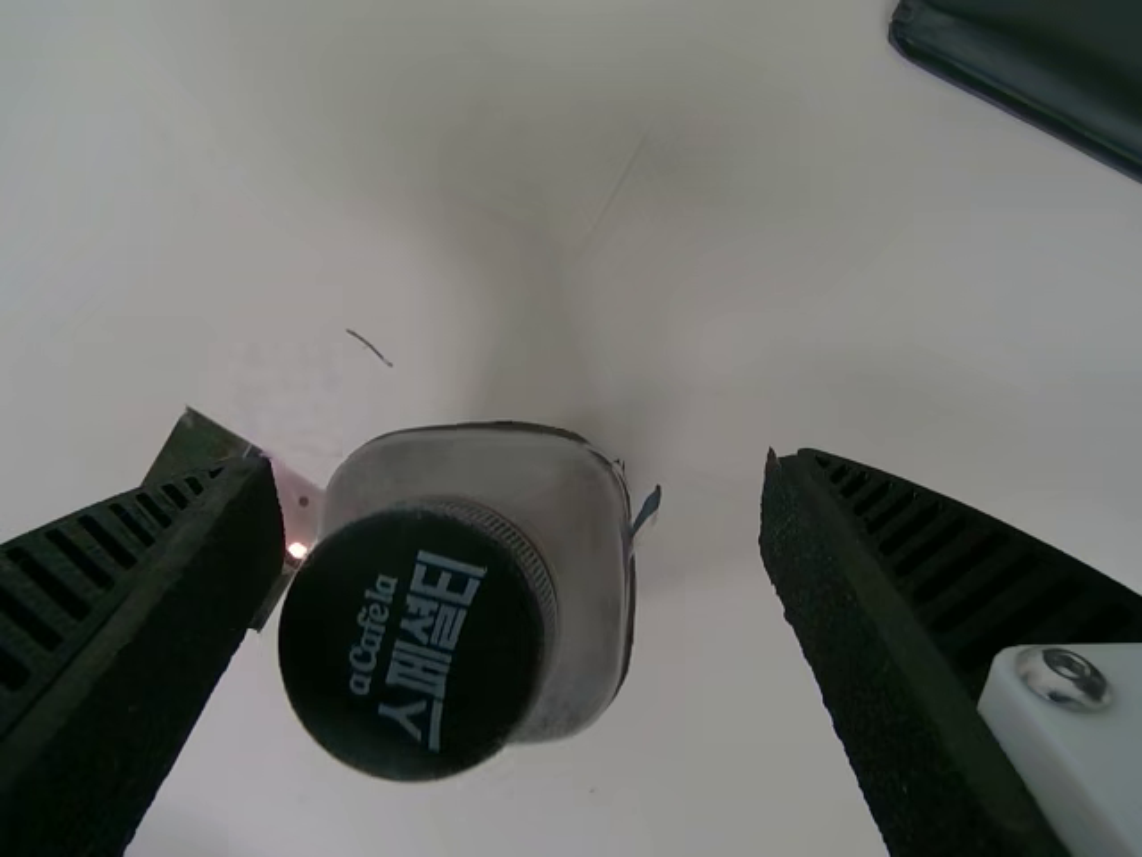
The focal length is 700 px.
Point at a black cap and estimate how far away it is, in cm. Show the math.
Position in the image: (418, 615)
Edges: (375, 773), (450, 503)
Span in the image = √((450 - 375)² + (773 - 503)²) = 280 px
Actual span ≈ 3.8 cm
Depth = focal length · actual span / span in the image = 700 · 3.8 / 280 = 9.5 cm
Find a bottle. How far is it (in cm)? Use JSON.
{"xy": [457, 615], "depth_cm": 9.5}
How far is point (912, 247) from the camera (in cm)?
26.0
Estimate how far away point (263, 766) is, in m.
0.262
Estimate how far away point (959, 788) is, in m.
0.059
